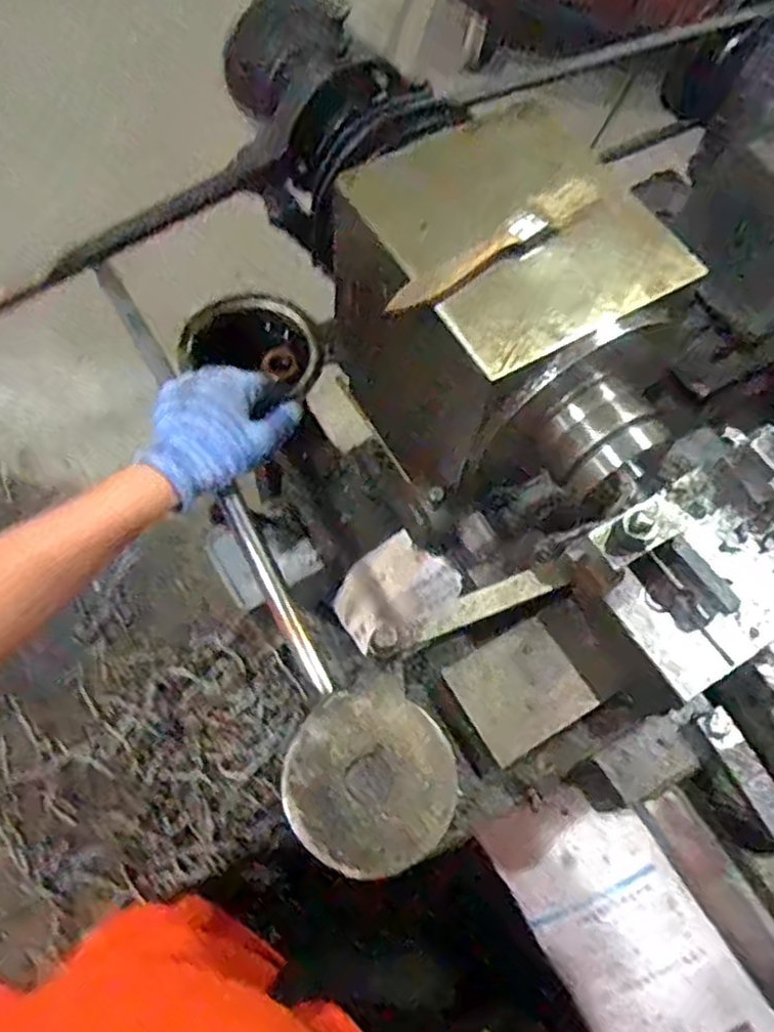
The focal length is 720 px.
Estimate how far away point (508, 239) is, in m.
0.41
